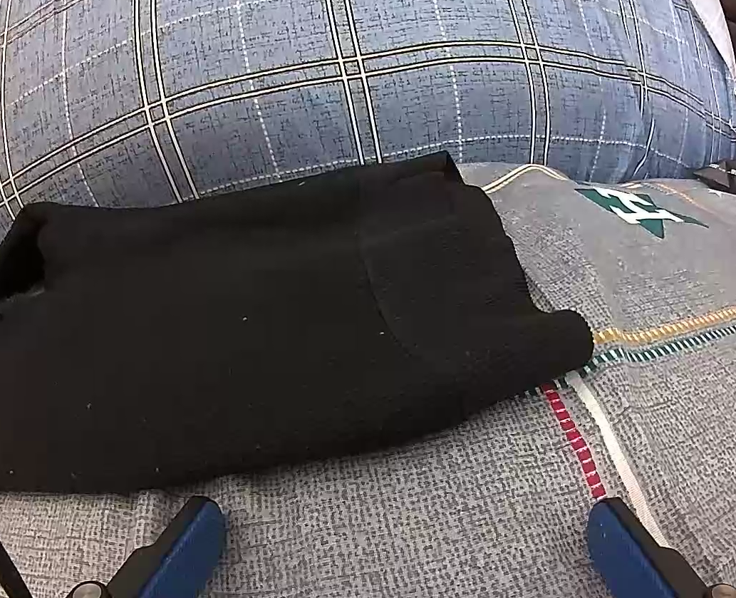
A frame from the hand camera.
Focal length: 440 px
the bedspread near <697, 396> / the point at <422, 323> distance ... 10.5 cm
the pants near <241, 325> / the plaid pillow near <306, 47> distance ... 25.2 cm
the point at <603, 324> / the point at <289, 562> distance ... 14.0 cm
